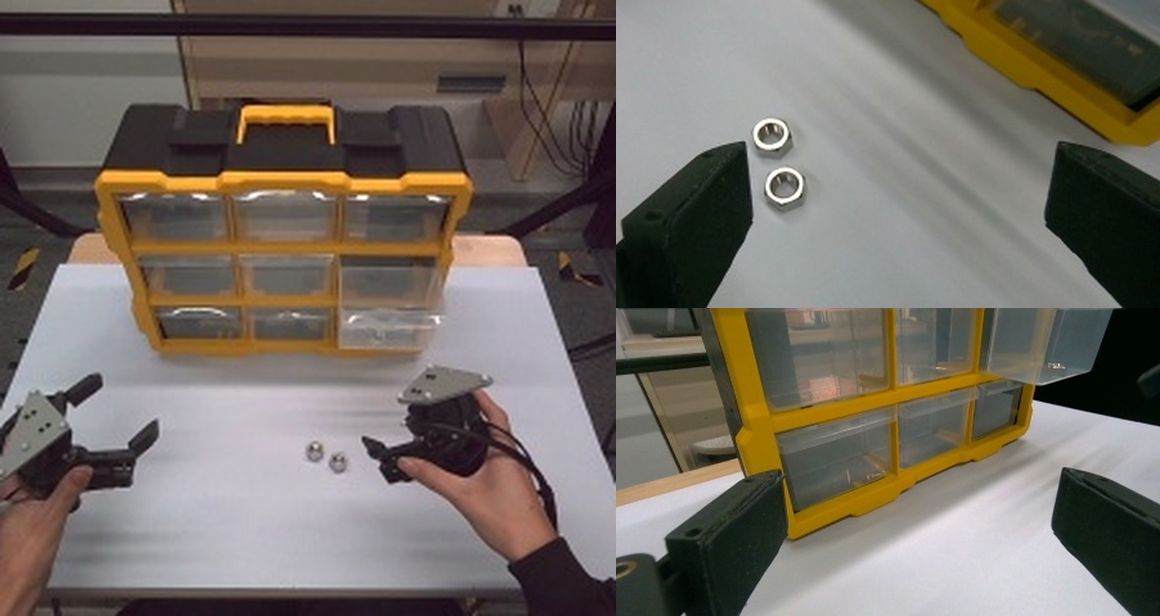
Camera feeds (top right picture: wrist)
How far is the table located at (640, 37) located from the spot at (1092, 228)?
11.0 inches
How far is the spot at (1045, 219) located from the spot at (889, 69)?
6.7 inches
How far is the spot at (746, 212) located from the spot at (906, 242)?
4.8 inches
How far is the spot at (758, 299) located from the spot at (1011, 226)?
5.5 inches
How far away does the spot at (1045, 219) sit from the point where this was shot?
4.0 inches
